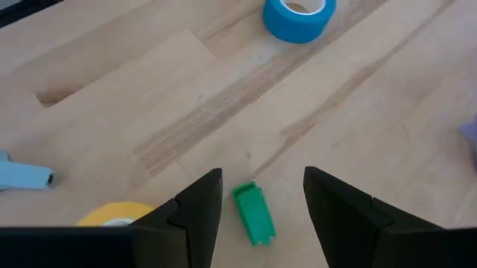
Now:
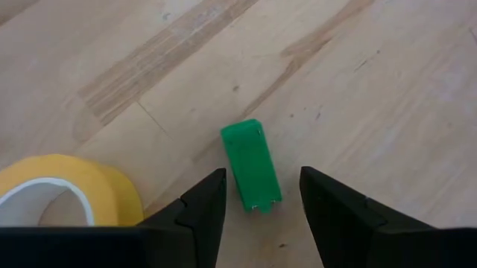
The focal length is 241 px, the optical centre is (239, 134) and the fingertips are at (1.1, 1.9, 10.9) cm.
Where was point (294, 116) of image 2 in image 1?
[288, 179]
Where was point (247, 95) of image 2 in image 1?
[256, 162]
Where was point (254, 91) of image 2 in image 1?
[261, 159]
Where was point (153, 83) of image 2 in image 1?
[190, 146]
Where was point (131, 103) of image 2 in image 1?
[173, 161]
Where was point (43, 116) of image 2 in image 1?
[106, 166]
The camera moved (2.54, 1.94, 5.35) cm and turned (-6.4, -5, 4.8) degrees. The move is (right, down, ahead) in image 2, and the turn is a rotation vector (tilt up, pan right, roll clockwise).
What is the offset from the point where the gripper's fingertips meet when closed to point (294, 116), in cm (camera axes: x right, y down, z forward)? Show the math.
Same point in image 1: (288, 179)
Lens distortion: small
Corrected for the turn = (288, 179) rotated by (6.4, 5, -4.8) degrees = (312, 147)
Shift in y = 147 − 116 = 31 px
Pixels from centre = 147 − 134 = 13 px
Depth = (focal length × move down − pixels from centre × move ahead) ÷ shift = (241 × 1.94 − 13 × 5.35) ÷ 31 = (467.54 − 69.55) ÷ 31 = 397.99 ÷ 31 = 12.8 cm
Right of the camera = (x − centre x) × depth ÷ focal length = (294 − 239) × 12.8 ÷ 241 = 2.9 cm
Down from the camera = (y − centre y) × depth ÷ focal length = (116 − 134) × 12.8 ÷ 241 = -1.0 cm
From the fingertips = (right, down, depth) − fingertips = (2.9, -1.0, 12.8) − (1.1, 1.9, 10.9) = (1.8, -2.9, 1.9) cm
Between the fingers? no
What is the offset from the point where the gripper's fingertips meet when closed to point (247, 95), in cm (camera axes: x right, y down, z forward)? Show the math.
Same point in image 1: (256, 162)
Lens distortion: small
Corrected for the turn = (256, 162) rotated by (6.4, 5, -4.8) degrees = (278, 133)
Shift in y = 133 − 95 = 38 px
Pixels from centre = 133 − 134 = -1 px
Depth = (focal length × move down − pixels from centre × move ahead) ÷ shift = (241 × 1.94 − (-1) × 5.35) ÷ 38 = (467.54 − (-5.35)) ÷ 38 = 472.89 ÷ 38 = 12.4 cm
Right of the camera = (x − centre x) × depth ÷ focal length = (247 − 239) × 12.4 ÷ 241 = 0.4 cm
Down from the camera = (y − centre y) × depth ÷ focal length = (95 − 134) × 12.4 ÷ 241 = -2.0 cm
From the fingertips = (right, down, depth) − fingertips = (0.4, -2.0, 12.4) − (1.1, 1.9, 10.9) = (-0.7, -3.9, 1.5) cm
Between the fingers? no
